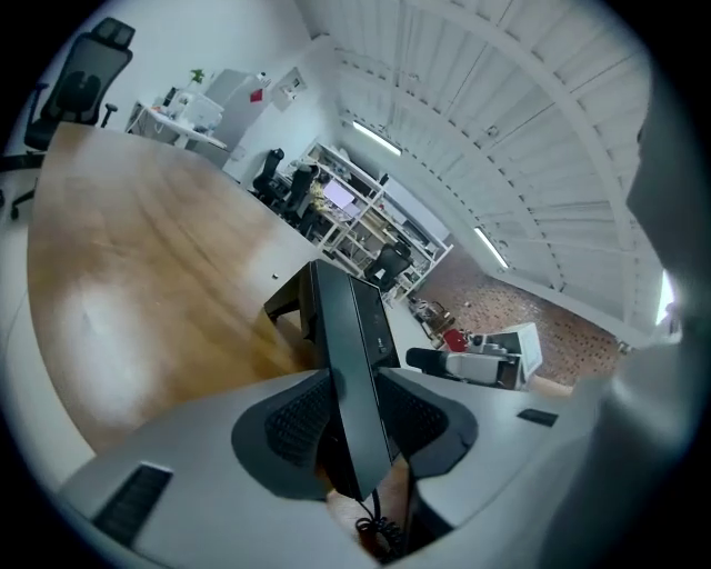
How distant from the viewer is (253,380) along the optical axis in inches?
4.80

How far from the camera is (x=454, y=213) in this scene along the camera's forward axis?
11.319 ft

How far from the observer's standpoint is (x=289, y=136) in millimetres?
2253

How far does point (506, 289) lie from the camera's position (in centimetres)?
308.5

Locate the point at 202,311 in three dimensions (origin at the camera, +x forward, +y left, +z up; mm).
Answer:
(129, 149, -31)

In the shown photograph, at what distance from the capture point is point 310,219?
223.0cm

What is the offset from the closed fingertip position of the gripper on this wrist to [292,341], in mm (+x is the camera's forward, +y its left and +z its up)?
(86, 86, -24)

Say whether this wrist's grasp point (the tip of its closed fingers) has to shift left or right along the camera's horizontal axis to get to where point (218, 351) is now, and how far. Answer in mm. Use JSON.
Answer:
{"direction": "left", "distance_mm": 128}

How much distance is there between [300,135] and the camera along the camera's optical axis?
2.440 meters

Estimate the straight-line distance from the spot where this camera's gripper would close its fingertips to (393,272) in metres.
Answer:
2.427

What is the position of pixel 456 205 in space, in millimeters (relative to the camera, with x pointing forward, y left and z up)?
(3221, -2243, 1673)

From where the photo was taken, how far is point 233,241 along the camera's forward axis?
25.3 cm

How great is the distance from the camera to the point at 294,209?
2077 mm

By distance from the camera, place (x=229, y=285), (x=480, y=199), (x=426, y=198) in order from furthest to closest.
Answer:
1. (x=426, y=198)
2. (x=480, y=199)
3. (x=229, y=285)

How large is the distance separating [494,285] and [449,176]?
2.831 meters

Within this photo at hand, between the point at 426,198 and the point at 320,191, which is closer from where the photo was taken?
the point at 320,191

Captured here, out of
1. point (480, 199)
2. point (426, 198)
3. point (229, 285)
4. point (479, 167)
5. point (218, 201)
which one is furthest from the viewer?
point (426, 198)

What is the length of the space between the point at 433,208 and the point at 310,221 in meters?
2.909

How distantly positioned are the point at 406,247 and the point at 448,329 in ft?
8.870

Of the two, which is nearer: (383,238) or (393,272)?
(393,272)

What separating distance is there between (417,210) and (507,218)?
9.198ft

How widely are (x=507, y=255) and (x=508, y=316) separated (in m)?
1.438

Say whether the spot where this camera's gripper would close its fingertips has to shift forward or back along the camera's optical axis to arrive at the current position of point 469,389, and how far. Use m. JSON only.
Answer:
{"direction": "back", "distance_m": 0.036}

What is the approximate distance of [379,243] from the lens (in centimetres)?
375.8

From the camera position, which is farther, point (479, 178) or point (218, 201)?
point (479, 178)

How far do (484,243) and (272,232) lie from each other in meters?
4.546

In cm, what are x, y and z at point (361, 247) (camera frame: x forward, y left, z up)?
(350.6, -13.5, 69.8)
